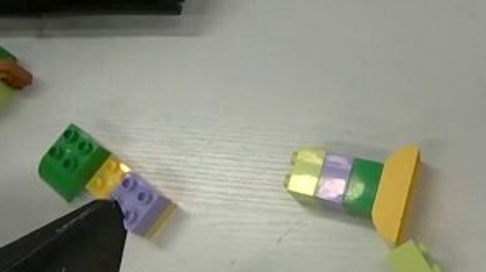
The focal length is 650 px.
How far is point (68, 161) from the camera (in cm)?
45.7
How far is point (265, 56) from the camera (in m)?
0.489
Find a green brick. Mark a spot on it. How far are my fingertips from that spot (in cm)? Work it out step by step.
Where the fingertips would meet: at (313, 214), depth ≈ 14.9 cm
Green brick: at (68, 166), depth ≈ 45.7 cm
Forward = object depth - fingertip depth = 45.7 - 14.9 = 30.8 cm
Right of the fingertips ≈ -17.3 cm
Down from the fingertips ≈ 1.0 cm
Total distance = sqrt(forward^2 + right^2 + down^2) = sqrt(30.8^2 + (-17.3)^2 + 1.0^2) = 35.3 cm
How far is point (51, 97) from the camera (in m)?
0.514
